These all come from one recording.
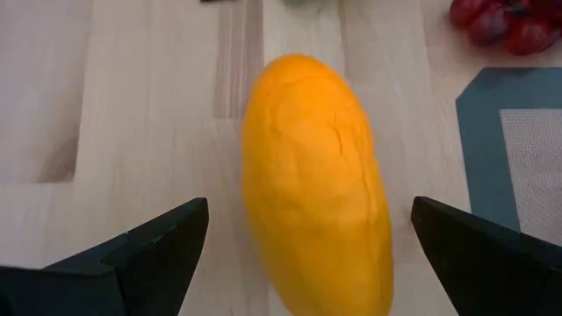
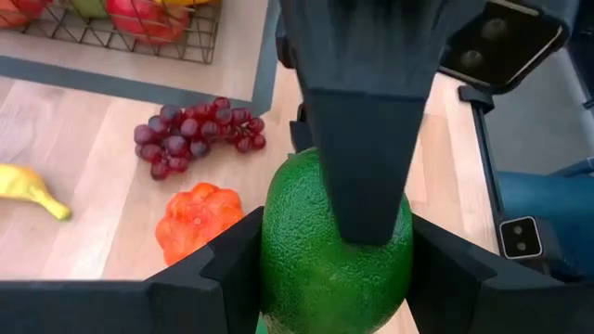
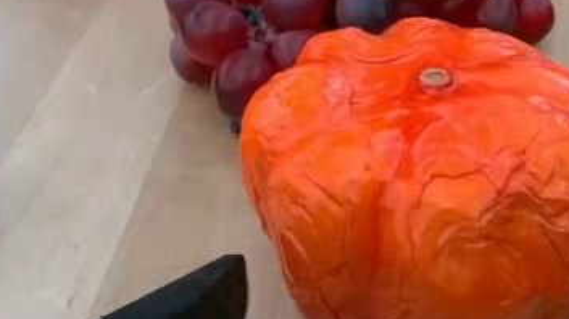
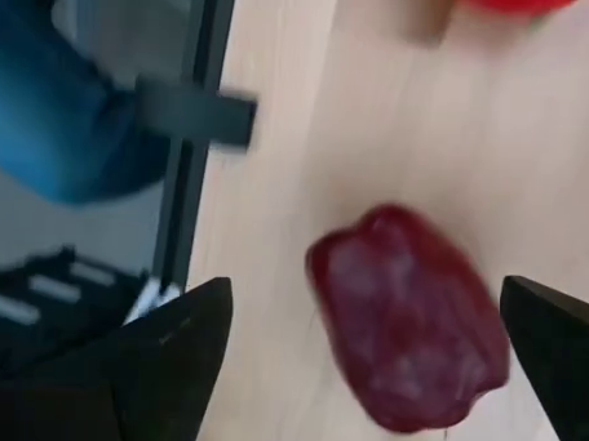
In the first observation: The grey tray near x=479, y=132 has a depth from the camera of 154 mm.
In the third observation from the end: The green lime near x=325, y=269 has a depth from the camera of 73 mm.
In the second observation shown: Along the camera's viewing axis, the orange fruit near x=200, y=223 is 241 mm out.
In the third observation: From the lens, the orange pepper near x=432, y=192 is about 75 mm away.
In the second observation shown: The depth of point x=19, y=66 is 318 mm.
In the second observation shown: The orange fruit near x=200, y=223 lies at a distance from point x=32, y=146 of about 198 mm.
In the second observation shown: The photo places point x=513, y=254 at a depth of 336 mm.
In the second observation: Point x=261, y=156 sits 337 mm from the camera.
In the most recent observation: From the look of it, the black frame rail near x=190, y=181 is 206 mm from the camera.
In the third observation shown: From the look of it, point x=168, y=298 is 89 mm from the camera.
